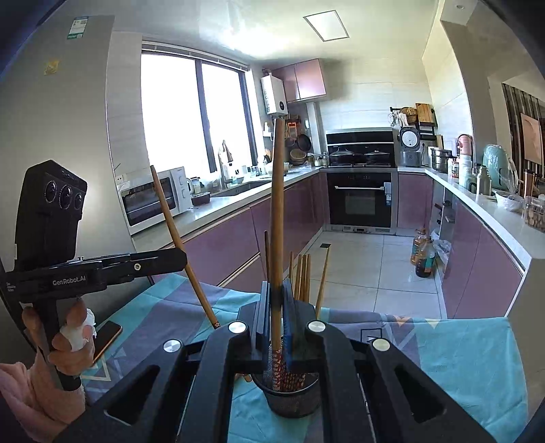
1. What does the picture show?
A black gripper reaches over a cloth-covered table with a dark cup of wooden sticks, in a kitchen with purple cabinets and white counters.
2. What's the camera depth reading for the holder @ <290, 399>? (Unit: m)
0.18 m
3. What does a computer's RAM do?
It temporarily holds the data and programs the computer is currently using.
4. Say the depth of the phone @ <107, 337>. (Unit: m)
0.33 m
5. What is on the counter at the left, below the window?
It is a microwave.
